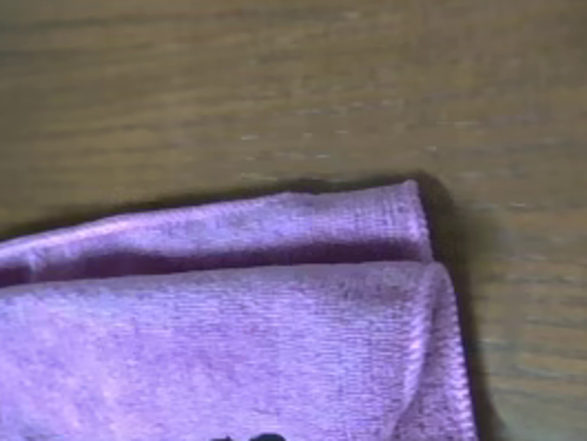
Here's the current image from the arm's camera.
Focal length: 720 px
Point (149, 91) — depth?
24.8 cm
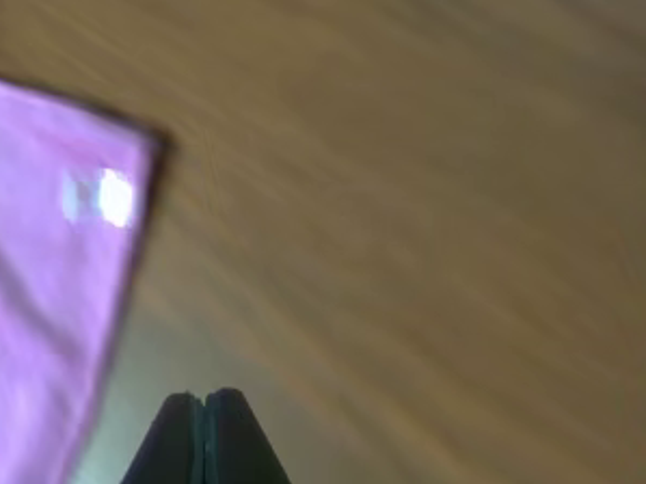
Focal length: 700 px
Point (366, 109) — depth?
35.3 cm
